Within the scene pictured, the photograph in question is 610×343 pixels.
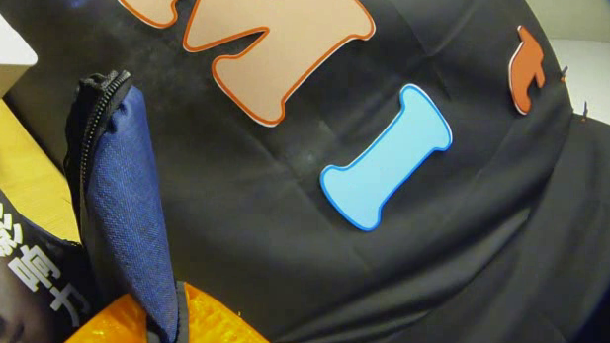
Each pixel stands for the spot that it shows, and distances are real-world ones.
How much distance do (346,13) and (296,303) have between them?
62.6 centimetres

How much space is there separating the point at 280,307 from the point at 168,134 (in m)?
0.460

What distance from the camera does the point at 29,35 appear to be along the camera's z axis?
37.2 cm

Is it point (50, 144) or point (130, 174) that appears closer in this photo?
point (130, 174)

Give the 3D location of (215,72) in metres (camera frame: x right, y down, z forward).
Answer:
(-0.134, -0.178, 0.461)

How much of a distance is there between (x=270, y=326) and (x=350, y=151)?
0.450 meters

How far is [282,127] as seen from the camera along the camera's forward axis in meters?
0.515

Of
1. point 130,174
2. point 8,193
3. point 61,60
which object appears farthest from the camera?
point 61,60

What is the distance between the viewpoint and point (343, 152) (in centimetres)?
55.5

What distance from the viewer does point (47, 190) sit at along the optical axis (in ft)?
1.283

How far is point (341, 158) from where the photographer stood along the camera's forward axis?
55.7 centimetres

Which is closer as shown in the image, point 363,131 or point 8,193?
point 8,193

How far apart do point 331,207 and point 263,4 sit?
0.404 meters

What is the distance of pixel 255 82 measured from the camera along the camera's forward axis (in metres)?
0.480

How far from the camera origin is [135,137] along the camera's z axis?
8.6 centimetres

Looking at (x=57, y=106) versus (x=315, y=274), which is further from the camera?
(x=315, y=274)

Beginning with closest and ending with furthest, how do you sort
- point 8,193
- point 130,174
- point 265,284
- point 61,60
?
point 130,174 → point 8,193 → point 61,60 → point 265,284

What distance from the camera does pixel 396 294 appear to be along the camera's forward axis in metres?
0.679

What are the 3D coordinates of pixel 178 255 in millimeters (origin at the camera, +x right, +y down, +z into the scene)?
(-222, 181, 532)

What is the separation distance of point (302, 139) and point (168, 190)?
0.808 feet

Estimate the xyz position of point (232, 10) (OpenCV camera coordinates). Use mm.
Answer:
(-92, -286, 429)

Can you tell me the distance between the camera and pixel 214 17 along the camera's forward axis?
428 mm

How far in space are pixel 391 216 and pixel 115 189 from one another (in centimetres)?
59.3
